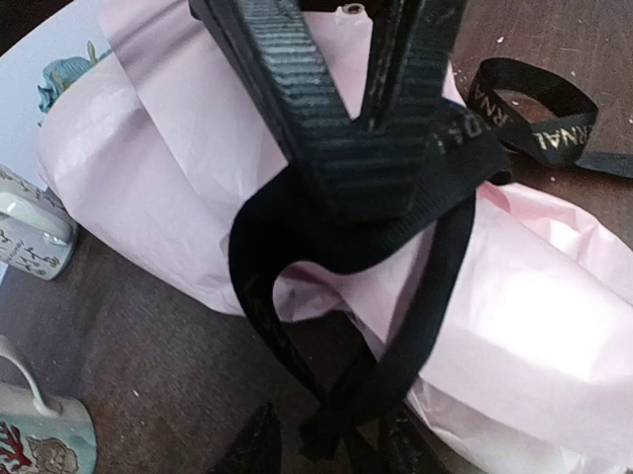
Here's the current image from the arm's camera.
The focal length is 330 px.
Guess how far the spot at [63, 62] is from the lens.
Around 16.7 cm
Am I right that the spot at [497, 451] is closer to the camera than the spot at [350, 61], or not?
Yes
Estimate the distance between the camera and the spot at [238, 112].
Around 10.8 cm
What's the range from the camera to the spot at [64, 334]?
Around 24.5 cm
Could you estimate how far the spot at [240, 101] is from the camera?
Around 10.7 cm
